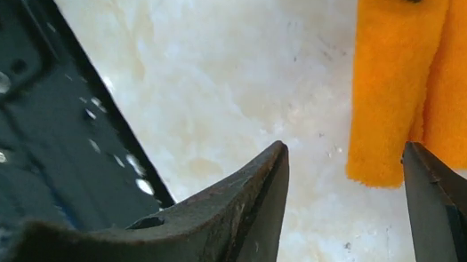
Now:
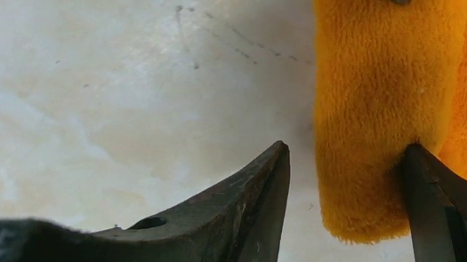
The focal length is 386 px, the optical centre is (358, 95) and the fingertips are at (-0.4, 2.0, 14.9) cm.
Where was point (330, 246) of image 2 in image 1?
[373, 203]
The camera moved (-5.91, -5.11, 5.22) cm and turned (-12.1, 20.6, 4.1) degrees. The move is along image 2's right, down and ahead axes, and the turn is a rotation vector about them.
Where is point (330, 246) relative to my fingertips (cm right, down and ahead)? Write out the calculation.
Match in image 1: (373, 203)
Lens distortion: small
With the camera's turn undone = (373, 203) rotated by (12.1, -20.6, -4.1) degrees = (237, 125)
Disparity in y = 125 - 246 = -121 px
Pixels from centre = 125 - 95 = 30 px
Depth = (focal length · move down - pixels from centre · move ahead) / disparity = (386 · (-5.11) - 30 · 5.22) / (-121) = (-1972.46 - 156.6) / (-121) = -2129.06 / (-121) = 17.6 cm
Right of the camera = (x - centre x) · depth / focal length = (330 - 358) · 17.6 / 386 = -1.3 cm
Down from the camera = (y - centre y) · depth / focal length = (246 - 95) · 17.6 / 386 = 6.9 cm
From the fingertips = (right, down, depth) - fingertips = (-1.3, 6.9, 17.6) - (-0.4, 2.0, 14.9) = (-0.9, 4.9, 2.7) cm
Would the fingertips close on that exact spot? no
